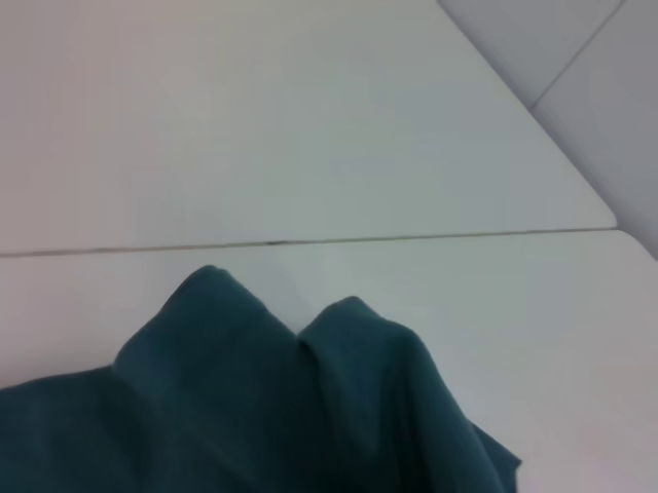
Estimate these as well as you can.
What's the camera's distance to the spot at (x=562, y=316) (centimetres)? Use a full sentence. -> The z-distance from the camera to the spot at (x=562, y=316) is 50.8cm.
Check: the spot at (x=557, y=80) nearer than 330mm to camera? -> No
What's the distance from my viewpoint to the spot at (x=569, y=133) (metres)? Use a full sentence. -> From where the picture was taken, the spot at (x=569, y=133) is about 0.747m away.
